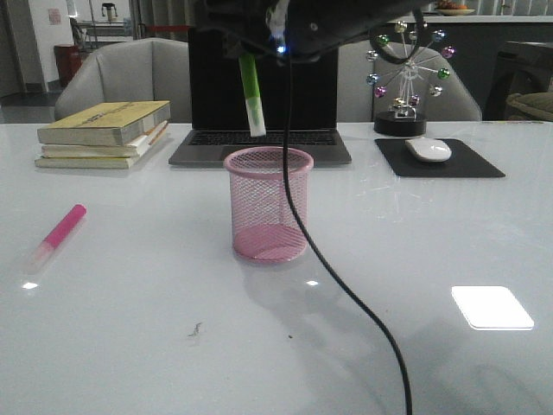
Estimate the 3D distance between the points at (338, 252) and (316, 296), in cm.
8.0
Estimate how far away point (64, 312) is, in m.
0.367
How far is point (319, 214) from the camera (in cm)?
54.4
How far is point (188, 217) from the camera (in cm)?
53.8
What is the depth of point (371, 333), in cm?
34.3
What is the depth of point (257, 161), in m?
0.466
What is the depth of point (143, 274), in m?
0.423
